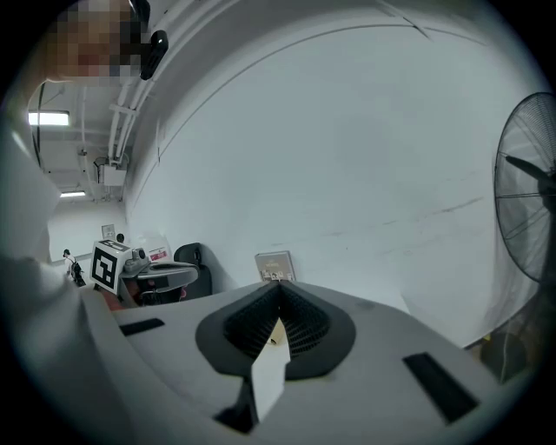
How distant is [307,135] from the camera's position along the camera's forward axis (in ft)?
1.587

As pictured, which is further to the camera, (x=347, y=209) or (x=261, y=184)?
(x=261, y=184)

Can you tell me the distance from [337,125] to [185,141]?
3.707ft

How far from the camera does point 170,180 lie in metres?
1.004

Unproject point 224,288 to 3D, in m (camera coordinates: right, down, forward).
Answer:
(-0.376, 0.473, 0.807)

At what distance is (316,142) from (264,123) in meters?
0.289

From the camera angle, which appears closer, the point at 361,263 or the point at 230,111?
the point at 361,263

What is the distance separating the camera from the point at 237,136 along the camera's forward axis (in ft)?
2.071

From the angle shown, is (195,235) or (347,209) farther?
(195,235)

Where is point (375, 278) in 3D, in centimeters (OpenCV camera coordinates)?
(38.0, 23.2, 42.2)

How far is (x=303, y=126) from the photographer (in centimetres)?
48.5

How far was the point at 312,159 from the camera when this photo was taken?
48.7 centimetres

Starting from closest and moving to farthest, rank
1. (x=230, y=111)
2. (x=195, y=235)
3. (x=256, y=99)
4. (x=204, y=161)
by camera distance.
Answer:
(x=256, y=99)
(x=230, y=111)
(x=204, y=161)
(x=195, y=235)

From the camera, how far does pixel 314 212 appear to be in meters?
0.505

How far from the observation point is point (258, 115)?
0.567 m

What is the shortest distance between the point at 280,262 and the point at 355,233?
1.078ft

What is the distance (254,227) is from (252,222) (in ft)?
0.084

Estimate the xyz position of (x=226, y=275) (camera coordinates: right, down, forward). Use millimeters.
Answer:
(-342, 365, 778)

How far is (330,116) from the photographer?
1.421 feet

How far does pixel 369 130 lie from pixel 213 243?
1002 mm

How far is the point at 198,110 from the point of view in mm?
771

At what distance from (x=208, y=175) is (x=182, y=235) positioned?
606 millimetres

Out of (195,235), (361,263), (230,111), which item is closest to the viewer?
(361,263)
